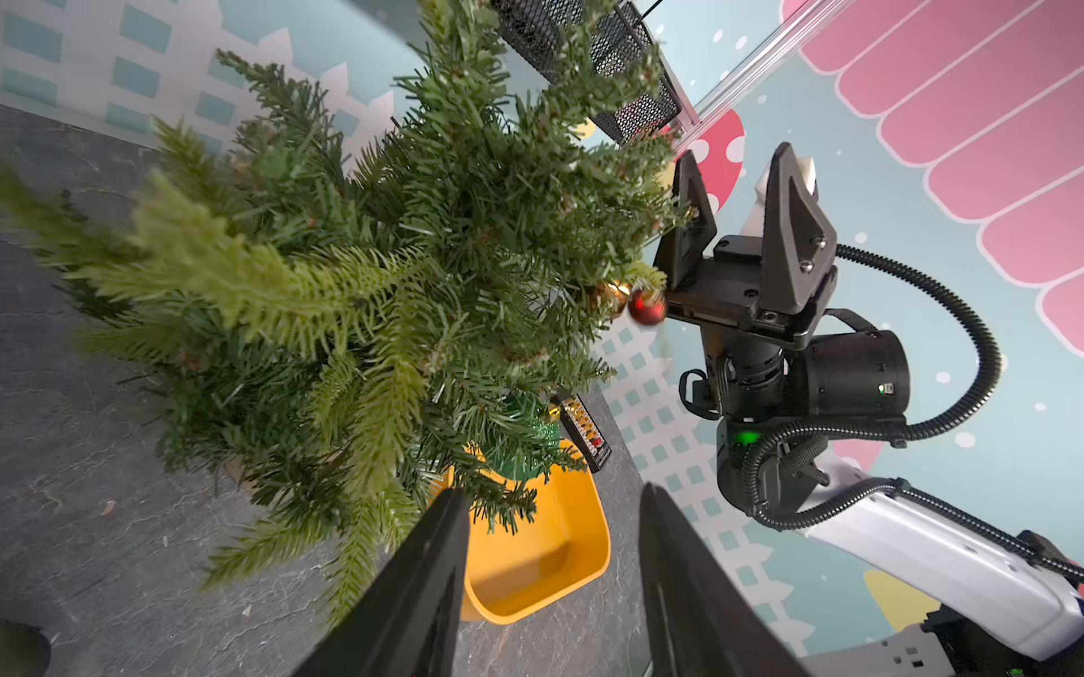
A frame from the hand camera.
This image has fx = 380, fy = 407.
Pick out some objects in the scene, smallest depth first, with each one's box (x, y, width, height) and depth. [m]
1. green artificial Christmas tree: [0, 0, 675, 621]; 0.136 m
2. yellow plastic bin: [461, 467, 150, 158]; 0.445 m

